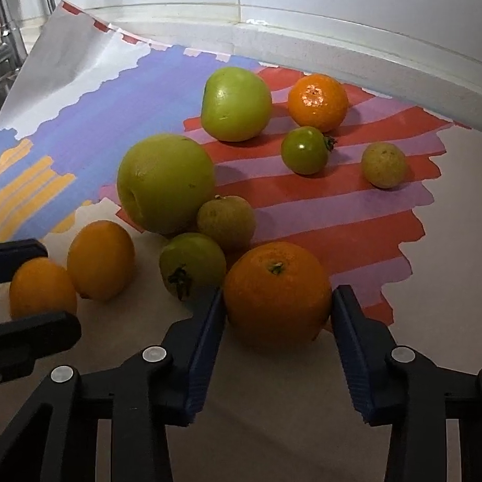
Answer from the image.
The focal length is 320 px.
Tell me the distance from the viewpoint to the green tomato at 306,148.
7.0 in.
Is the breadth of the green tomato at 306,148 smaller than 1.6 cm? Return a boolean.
False
